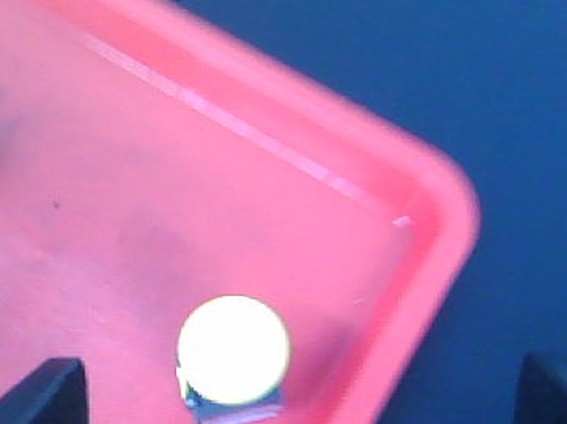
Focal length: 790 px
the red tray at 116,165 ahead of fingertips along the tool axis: 28 cm
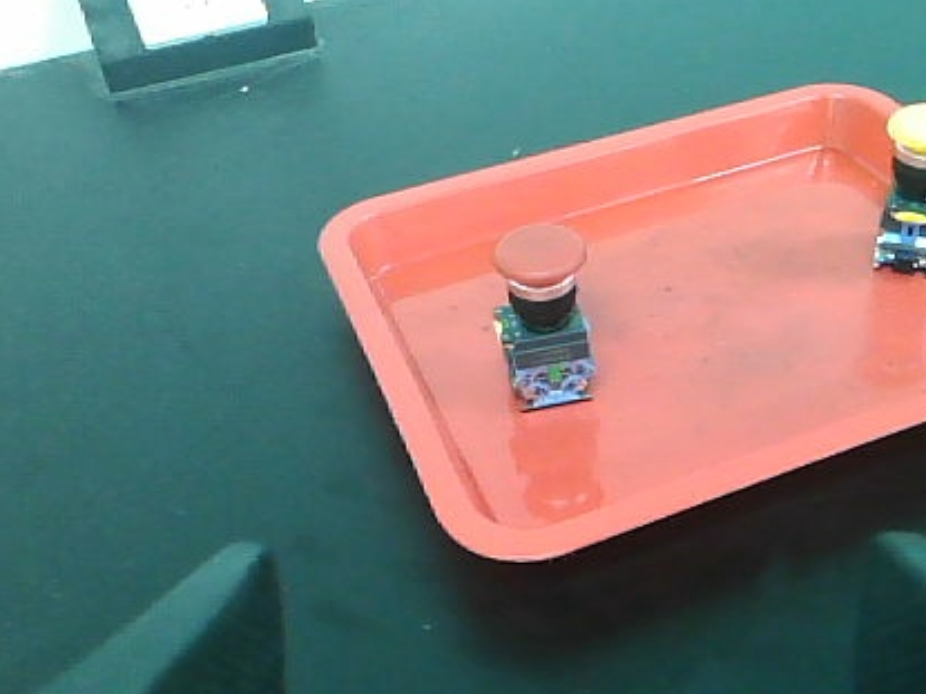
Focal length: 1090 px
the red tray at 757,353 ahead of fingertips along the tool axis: 37 cm
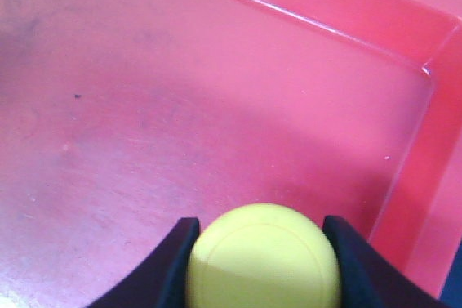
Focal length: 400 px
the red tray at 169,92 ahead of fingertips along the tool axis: 10 cm
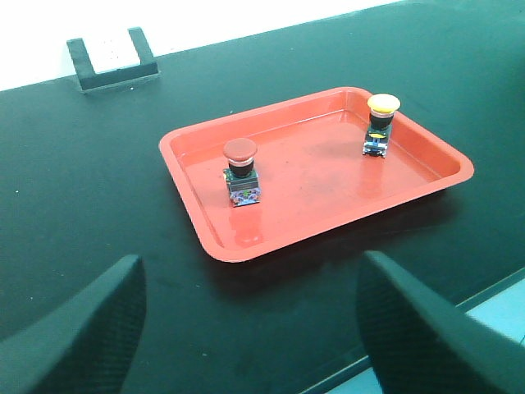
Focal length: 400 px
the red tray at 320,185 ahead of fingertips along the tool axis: 37 cm
